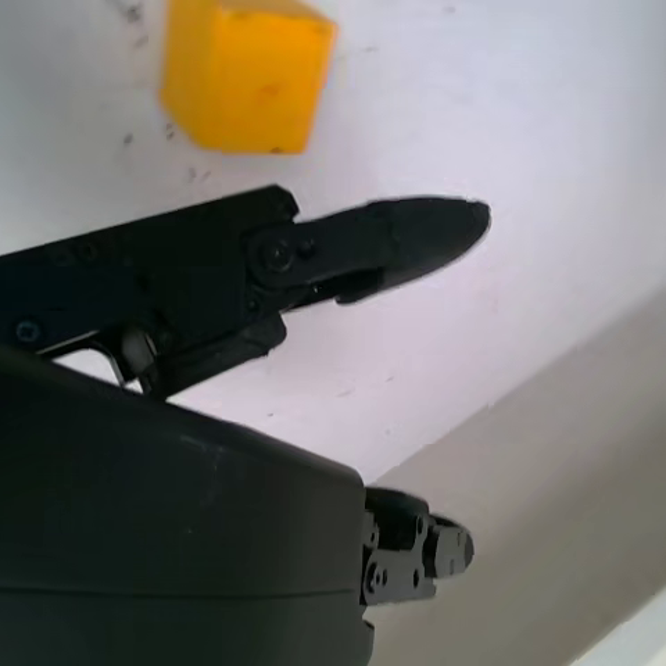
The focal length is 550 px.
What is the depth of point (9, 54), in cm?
19.0
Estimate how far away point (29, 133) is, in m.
0.211
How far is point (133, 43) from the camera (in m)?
0.208
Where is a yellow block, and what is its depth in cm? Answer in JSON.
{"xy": [247, 61], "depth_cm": 18.6}
